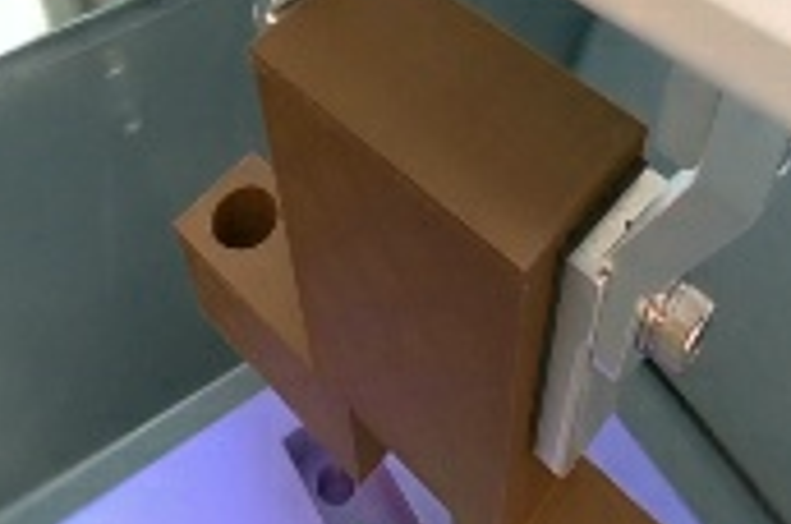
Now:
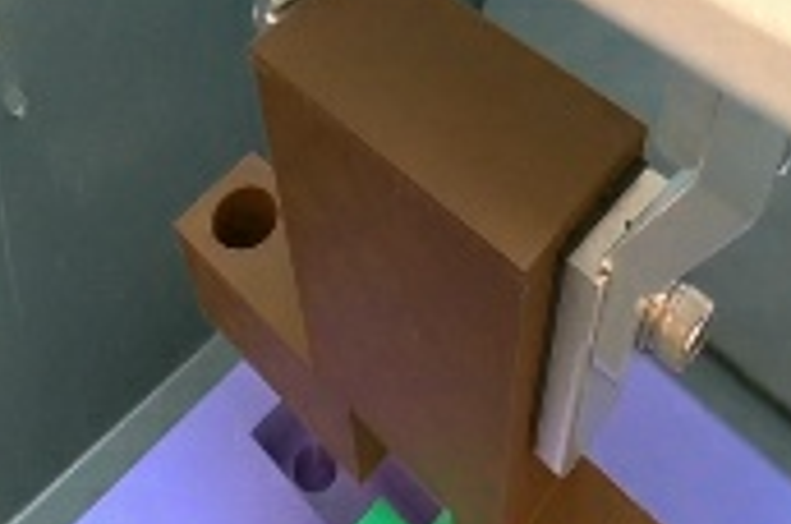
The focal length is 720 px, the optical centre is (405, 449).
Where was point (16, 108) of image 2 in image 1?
[131, 125]
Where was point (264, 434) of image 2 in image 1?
[293, 445]
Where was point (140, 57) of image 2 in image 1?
[238, 96]
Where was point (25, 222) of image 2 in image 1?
[125, 219]
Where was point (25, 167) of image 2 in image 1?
[130, 174]
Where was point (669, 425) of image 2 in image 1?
out of view
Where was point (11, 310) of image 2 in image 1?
[105, 288]
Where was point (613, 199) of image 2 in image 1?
on the gripper
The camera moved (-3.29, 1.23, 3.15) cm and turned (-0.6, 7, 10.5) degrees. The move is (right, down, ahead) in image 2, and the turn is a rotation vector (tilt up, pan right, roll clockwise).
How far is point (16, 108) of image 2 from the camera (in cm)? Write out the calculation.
Match in image 1: (131, 125)
Lens distortion: small, but non-square pixels can throw off triangulation
Depth by eye ≈ 27.2 cm
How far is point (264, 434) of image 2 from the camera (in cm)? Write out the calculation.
Match in image 1: (293, 445)
Lens distortion: small
Without the rotation = (293, 445) rotated by (0.6, -7, -10.5) degrees = (202, 467)
Disparity in x = 202 - 264 = -62 px
Pixels from centre = 202 - 405 = -203 px
Depth = (focal length · move right - pixels from centre · move ahead) / disparity = (720 · (-3.29) - (-203) · 3.15) / (-62) = (-2368.8 - (-639.45)) / (-62) = -1729.35 / (-62) = 27.9 cm
